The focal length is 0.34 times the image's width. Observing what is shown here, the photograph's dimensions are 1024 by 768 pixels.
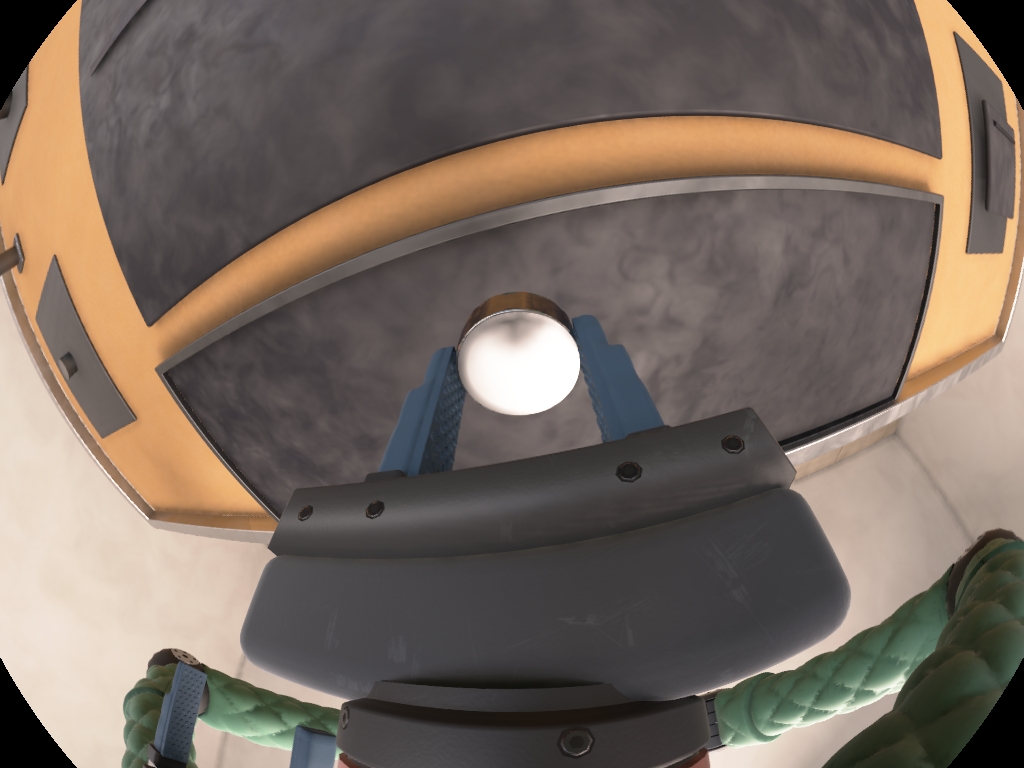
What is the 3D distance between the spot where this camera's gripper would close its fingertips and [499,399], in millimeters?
23

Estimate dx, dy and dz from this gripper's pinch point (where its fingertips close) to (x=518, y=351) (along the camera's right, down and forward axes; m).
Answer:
(0.000, 0.002, -0.013)

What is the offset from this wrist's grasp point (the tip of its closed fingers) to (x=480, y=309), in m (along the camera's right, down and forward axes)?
(-0.015, -0.017, -0.008)

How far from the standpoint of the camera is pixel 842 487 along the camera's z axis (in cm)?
150.5

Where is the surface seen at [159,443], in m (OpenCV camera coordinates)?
(-0.602, 0.102, 0.373)

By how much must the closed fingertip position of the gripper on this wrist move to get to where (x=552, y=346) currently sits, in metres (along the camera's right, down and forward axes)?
(0.014, 0.000, -0.015)

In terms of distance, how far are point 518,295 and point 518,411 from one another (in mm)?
51

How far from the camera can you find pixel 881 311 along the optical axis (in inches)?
9.05

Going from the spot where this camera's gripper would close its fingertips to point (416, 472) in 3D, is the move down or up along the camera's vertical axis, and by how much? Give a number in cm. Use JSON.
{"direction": "down", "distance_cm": 3.9}

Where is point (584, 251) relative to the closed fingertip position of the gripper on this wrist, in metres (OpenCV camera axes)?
(0.047, -0.076, 0.071)

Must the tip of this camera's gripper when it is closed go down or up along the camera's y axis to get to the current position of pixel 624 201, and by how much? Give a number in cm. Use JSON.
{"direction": "up", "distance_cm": 10.2}

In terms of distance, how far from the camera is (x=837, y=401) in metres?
0.302

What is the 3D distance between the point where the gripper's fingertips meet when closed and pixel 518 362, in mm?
12

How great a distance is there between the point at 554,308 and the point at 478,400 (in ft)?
0.169

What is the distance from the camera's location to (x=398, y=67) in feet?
0.495

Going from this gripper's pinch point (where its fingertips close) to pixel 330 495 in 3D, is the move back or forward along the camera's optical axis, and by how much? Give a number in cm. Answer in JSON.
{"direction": "back", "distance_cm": 8.1}

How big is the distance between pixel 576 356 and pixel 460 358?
47 millimetres

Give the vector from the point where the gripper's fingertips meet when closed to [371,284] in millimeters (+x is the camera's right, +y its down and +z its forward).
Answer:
(-105, -58, 83)

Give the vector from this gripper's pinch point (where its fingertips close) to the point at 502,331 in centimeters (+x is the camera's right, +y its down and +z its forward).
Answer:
(-0.6, -0.6, -1.8)

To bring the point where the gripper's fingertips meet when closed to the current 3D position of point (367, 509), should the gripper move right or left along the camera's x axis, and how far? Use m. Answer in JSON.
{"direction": "left", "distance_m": 0.032}
